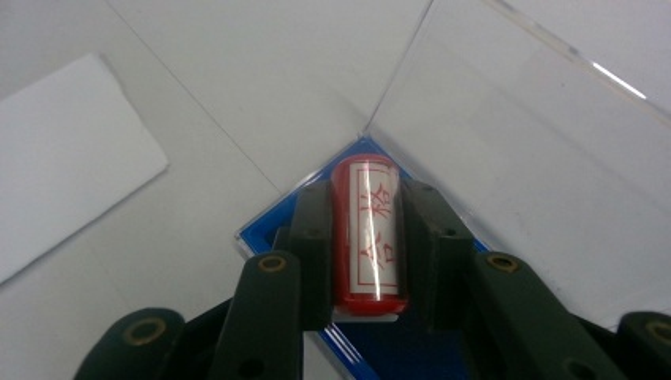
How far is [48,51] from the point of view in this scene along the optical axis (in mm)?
224

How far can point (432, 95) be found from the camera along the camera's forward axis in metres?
0.21

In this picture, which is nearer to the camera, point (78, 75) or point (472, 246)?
point (472, 246)

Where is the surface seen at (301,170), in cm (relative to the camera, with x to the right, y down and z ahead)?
(-1.9, -1.1, 19.2)

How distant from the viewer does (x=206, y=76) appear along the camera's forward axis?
0.22m

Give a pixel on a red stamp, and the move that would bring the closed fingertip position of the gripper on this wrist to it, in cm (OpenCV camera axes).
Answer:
(367,233), offset (0.0, 0.5, -2.5)

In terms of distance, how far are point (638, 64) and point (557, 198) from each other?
12.1cm

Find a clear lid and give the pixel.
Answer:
[523, 149]

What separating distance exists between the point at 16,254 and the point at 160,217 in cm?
7.0

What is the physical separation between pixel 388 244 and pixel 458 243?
0.02 metres

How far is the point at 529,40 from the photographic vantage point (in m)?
0.23

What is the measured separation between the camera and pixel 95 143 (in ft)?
0.64

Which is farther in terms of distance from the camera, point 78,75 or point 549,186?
point 78,75

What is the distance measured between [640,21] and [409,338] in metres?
0.27

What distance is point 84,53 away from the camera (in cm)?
22.4

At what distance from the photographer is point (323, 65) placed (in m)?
0.22

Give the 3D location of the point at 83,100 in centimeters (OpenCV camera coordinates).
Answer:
(-15.3, -5.4, 20.7)

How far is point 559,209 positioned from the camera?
0.18 meters
